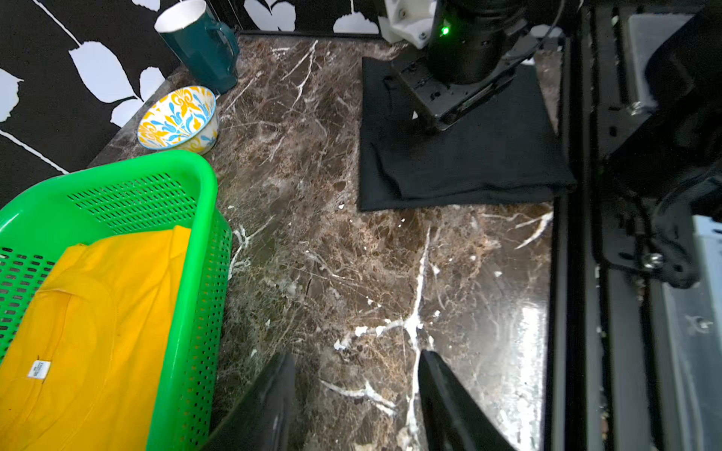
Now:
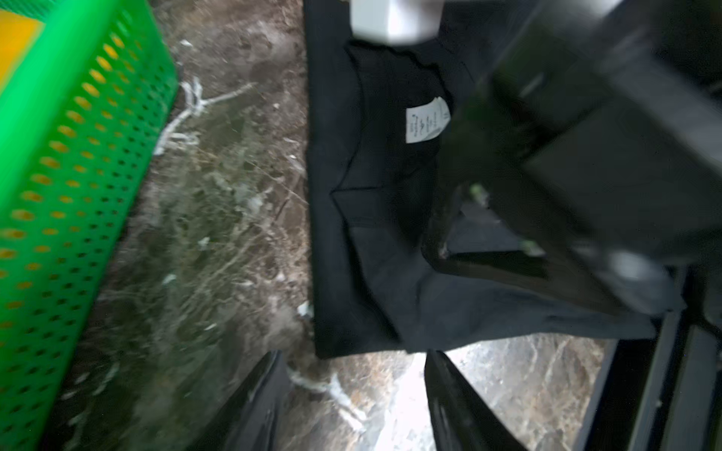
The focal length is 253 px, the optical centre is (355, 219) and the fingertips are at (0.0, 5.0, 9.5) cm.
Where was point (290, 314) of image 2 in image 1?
[330, 351]
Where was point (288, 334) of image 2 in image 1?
[331, 365]
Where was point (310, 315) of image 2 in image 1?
[342, 348]
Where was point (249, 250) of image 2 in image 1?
[295, 318]
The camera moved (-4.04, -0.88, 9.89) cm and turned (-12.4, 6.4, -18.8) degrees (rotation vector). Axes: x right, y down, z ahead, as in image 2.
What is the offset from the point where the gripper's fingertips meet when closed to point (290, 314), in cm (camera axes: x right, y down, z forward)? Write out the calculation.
Match in image 1: (330, 351)
Lens distortion: small, but non-square pixels can throw off triangulation
Depth by eye ≈ 16.1 cm
Right of the camera ≈ -4.1 cm
Down from the camera ≈ 5.6 cm
From the fingertips = (right, down, depth) − fingertips = (-4.1, 5.6, 16.1) − (0.0, 5.0, 9.5) = (-4.1, 0.6, 6.6) cm
Between the fingers? no
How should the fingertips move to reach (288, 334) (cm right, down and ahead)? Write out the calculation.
Match in image 1: (331, 365)
Lens distortion: small, but non-square pixels can throw off triangulation
Depth by eye ≈ 15.7 cm
Right of the camera ≈ -4.2 cm
Down from the camera ≈ 6.7 cm
From the fingertips = (right, down, depth) − fingertips = (-4.2, 6.7, 15.7) − (0.0, 5.0, 9.5) = (-4.2, 1.7, 6.2) cm
Between the fingers? no
